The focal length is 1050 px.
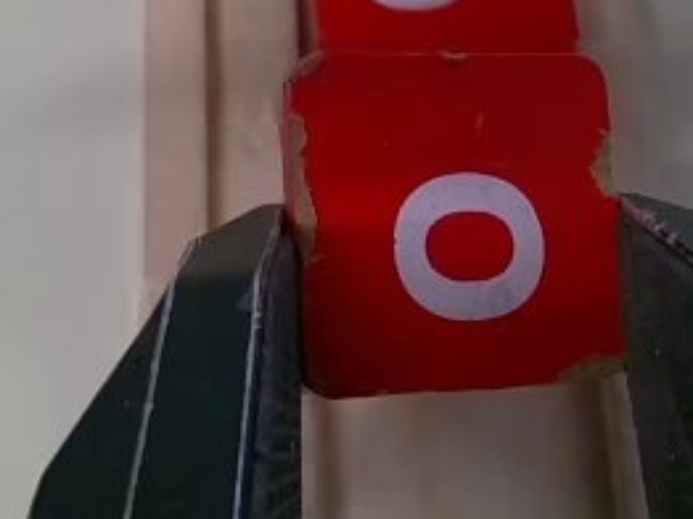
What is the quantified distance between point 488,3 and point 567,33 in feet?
0.03

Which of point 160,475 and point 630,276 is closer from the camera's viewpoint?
point 160,475

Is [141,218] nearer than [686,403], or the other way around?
[686,403]

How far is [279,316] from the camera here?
0.08 meters

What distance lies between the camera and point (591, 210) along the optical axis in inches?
3.81

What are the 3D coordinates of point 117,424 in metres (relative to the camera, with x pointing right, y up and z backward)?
(-0.015, -0.010, -0.068)

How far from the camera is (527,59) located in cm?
10.2

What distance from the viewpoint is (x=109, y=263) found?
0.397ft

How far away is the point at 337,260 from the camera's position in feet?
0.32

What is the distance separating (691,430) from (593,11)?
0.07m

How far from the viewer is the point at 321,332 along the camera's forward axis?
9.8 centimetres

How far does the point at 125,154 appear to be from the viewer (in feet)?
0.41

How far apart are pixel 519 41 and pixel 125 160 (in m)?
0.05

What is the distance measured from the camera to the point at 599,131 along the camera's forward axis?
99mm

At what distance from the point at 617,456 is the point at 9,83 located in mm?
84

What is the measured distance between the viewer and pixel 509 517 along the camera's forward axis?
0.11 meters

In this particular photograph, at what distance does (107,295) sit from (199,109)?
0.02 metres

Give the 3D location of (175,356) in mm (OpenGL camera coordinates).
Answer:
(-12, -7, -73)

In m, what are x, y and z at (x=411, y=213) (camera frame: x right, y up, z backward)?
(0.006, 0.004, -0.096)

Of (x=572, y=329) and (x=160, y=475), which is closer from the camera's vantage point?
(x=160, y=475)

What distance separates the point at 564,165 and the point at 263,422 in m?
0.04
